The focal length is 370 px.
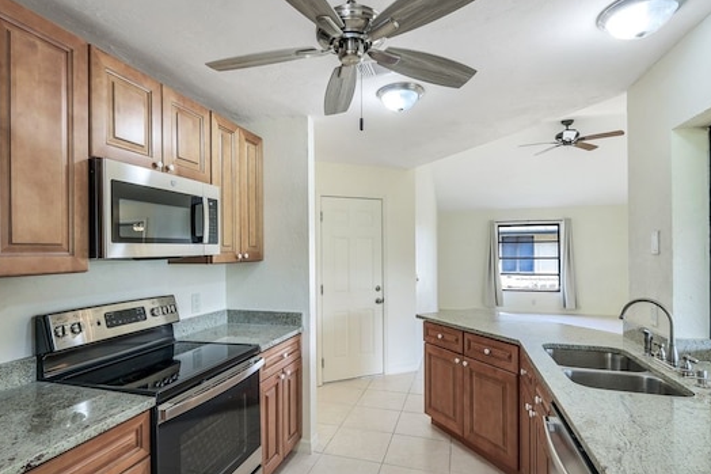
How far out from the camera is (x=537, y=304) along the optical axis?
25.6ft

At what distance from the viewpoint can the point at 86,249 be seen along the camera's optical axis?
139 centimetres

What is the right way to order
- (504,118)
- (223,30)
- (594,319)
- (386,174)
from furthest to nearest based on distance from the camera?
(594,319) > (386,174) > (504,118) > (223,30)

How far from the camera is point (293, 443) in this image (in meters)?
2.45

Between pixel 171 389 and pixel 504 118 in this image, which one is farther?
pixel 504 118

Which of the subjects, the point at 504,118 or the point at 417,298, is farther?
the point at 417,298

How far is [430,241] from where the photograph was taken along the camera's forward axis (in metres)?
5.50

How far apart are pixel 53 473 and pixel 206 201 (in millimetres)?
1356

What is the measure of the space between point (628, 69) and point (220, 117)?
2.27 m

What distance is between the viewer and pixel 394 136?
318 centimetres

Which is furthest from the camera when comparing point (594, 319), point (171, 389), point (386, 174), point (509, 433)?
point (594, 319)

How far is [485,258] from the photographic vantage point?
7.93 metres

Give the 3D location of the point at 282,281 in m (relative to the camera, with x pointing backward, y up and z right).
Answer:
(-2.64, -0.33, -0.53)

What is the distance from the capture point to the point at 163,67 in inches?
76.6

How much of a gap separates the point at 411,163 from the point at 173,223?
2873 mm

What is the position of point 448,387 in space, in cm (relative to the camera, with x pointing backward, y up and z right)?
(-272, -111, 67)

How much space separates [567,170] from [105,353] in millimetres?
6817

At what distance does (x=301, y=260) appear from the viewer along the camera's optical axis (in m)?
2.63

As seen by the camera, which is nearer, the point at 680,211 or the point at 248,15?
the point at 248,15

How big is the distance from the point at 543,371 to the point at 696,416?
51cm

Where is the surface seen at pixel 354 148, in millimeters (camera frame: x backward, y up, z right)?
(-3530, 811, -20)

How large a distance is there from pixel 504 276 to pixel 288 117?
21.7 ft

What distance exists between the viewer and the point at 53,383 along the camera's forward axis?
55.1 inches
